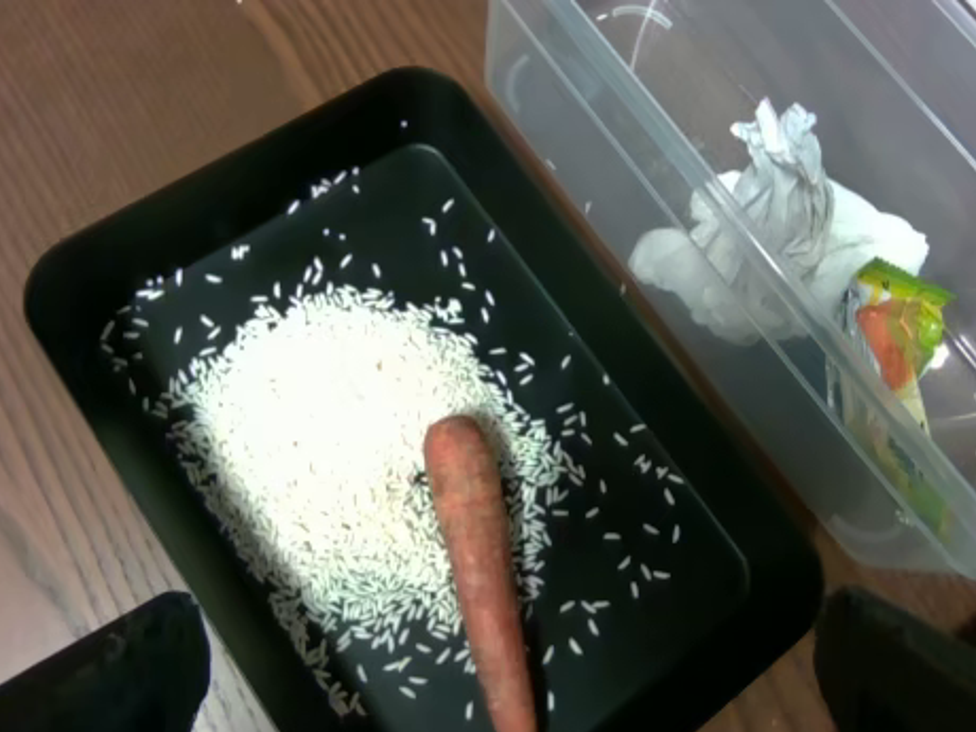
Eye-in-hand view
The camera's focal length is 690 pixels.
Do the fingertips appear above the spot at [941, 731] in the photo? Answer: Yes.
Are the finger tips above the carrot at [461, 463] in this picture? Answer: No.
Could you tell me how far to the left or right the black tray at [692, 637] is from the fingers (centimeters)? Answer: 7.6 centimeters to the right.
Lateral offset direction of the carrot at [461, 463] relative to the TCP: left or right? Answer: Left.
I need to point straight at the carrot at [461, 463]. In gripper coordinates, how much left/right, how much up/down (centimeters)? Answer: 1.6 centimeters to the left, 6.8 centimeters down.
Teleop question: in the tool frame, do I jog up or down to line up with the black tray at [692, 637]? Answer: Down.
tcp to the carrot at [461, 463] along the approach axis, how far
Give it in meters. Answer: 0.147 meters.
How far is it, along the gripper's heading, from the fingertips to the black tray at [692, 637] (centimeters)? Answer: 13.3 centimeters.
